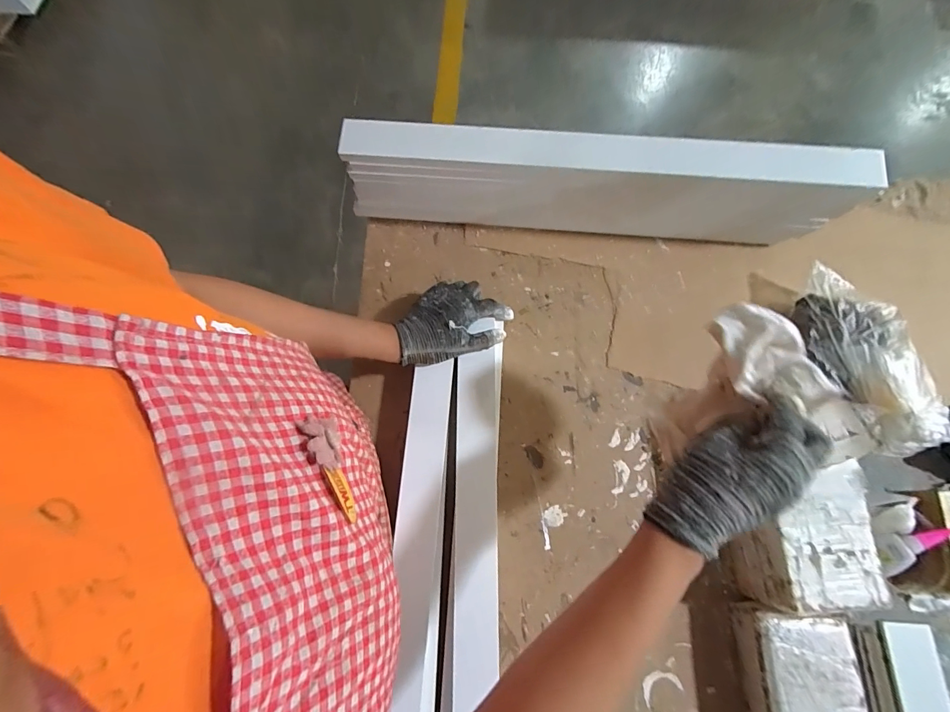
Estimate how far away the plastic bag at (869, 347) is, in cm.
52.1
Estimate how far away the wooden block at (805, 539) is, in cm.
47.0
